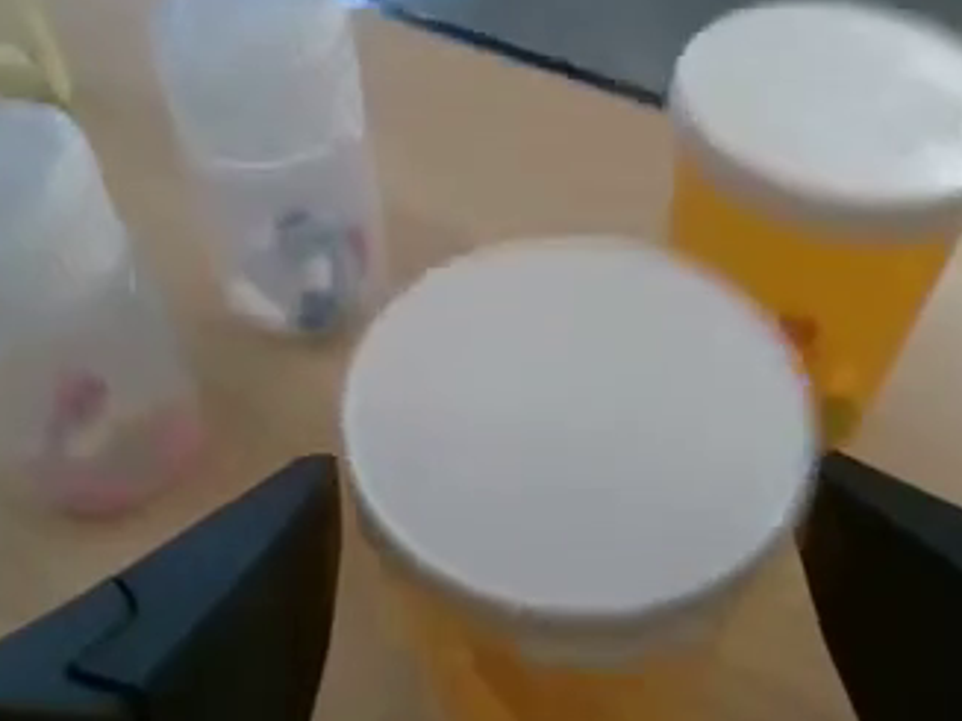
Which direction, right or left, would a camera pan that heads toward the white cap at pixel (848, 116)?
right

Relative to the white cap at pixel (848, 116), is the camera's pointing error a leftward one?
yes

